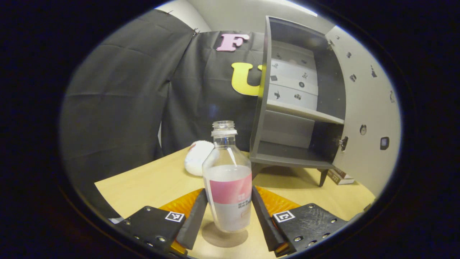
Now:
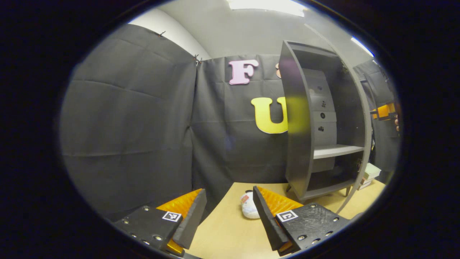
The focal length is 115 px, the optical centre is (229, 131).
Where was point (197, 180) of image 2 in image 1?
[165, 132]
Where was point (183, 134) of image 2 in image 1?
[161, 88]
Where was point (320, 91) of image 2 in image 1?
[304, 64]
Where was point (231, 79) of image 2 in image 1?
[219, 46]
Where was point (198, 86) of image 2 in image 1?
[188, 50]
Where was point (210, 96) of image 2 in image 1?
[195, 58]
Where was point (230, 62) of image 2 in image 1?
[223, 34]
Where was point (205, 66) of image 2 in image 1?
[199, 36]
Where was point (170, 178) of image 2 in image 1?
[138, 126]
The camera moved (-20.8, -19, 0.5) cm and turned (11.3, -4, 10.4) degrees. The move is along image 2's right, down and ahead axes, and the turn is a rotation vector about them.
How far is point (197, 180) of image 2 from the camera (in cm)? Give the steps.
Same point in image 1: (165, 132)
Lens distortion: too large to triangulate
Depth ≈ 103.6 cm
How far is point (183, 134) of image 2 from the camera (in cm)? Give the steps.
Same point in image 1: (161, 88)
Lens distortion: too large to triangulate
Depth ≈ 94.9 cm
